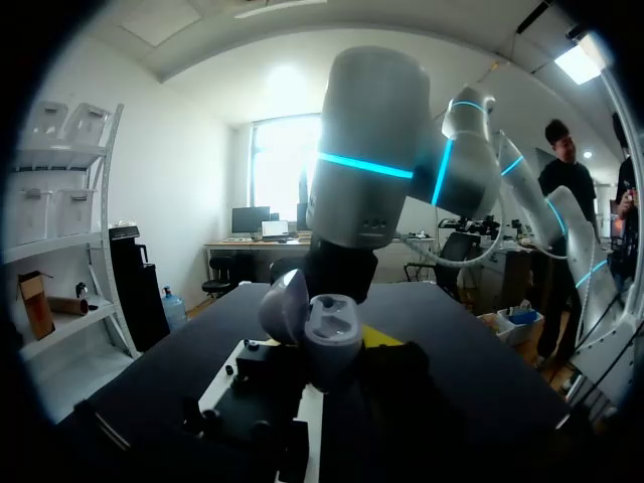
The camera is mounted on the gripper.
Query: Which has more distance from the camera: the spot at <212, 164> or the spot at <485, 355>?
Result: The spot at <212, 164>
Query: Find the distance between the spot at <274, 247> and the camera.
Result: 2.14 m
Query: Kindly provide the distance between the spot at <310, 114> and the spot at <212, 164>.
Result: 1.59 m
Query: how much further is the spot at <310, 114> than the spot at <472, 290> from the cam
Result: 0.96 m
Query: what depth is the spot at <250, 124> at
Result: 2.78 m
